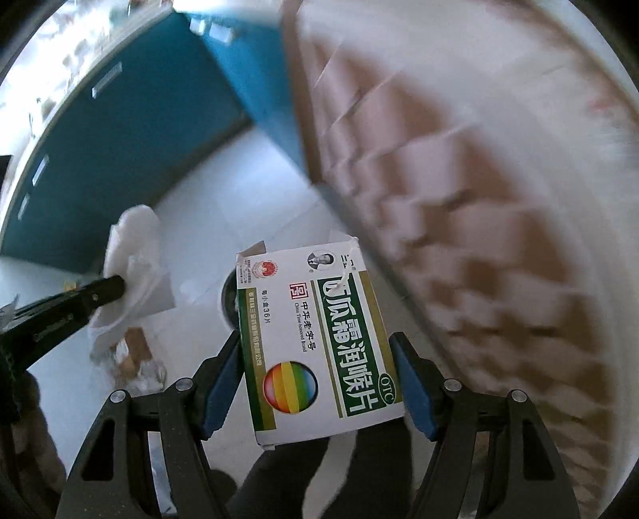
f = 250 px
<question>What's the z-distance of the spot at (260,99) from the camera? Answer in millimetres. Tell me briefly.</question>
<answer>Around 524mm.</answer>
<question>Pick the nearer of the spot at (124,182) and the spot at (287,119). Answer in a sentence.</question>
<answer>The spot at (287,119) is the nearer one.</answer>
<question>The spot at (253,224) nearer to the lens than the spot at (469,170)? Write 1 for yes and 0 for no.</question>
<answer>0</answer>
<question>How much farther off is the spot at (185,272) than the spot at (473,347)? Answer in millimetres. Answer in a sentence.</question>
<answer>The gap is 674mm.</answer>
